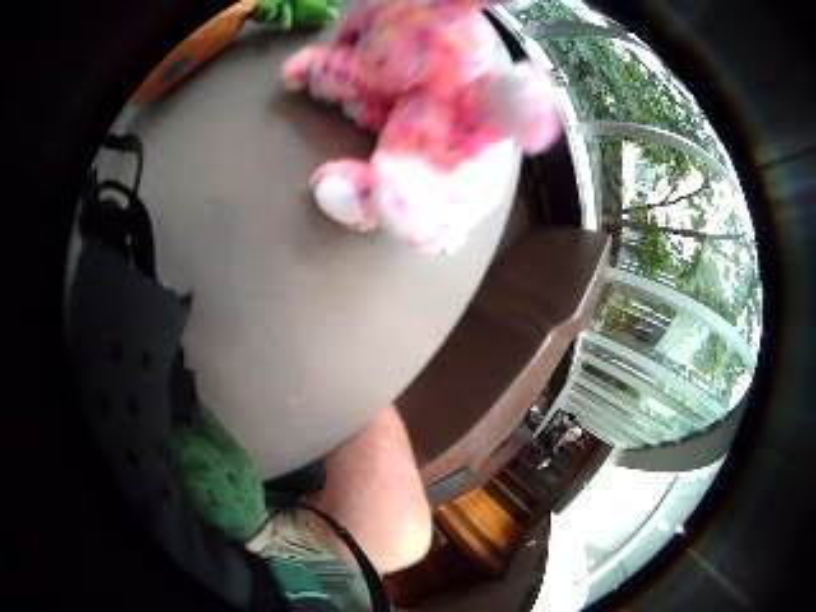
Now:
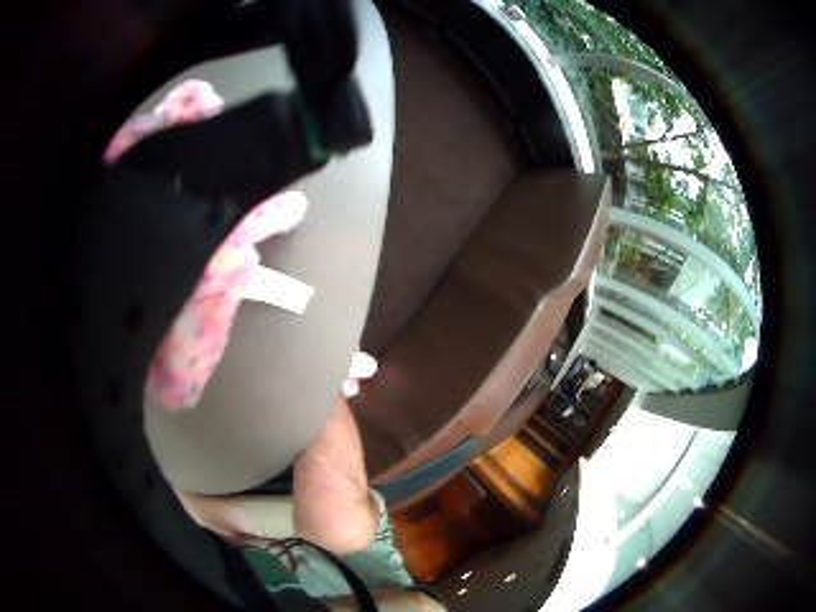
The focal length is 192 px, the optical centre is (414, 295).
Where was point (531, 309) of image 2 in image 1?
[541, 340]
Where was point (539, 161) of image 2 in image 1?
[549, 220]
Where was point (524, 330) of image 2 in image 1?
[534, 358]
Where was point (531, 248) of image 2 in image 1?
[541, 290]
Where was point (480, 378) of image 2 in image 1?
[492, 401]
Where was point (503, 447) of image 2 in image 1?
[470, 498]
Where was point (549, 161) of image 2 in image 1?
[558, 220]
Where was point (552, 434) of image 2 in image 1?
[521, 489]
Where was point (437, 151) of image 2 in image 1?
hidden
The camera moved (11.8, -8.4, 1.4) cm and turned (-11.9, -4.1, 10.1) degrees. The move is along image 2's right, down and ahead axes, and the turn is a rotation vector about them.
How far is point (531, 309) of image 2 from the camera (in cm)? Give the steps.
Match in image 1: (541, 340)
Lens distortion: too large to triangulate
Depth ≈ 50.6 cm
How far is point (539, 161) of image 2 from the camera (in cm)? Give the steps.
Match in image 1: (549, 220)
Lens distortion: too large to triangulate
Depth ≈ 83.7 cm
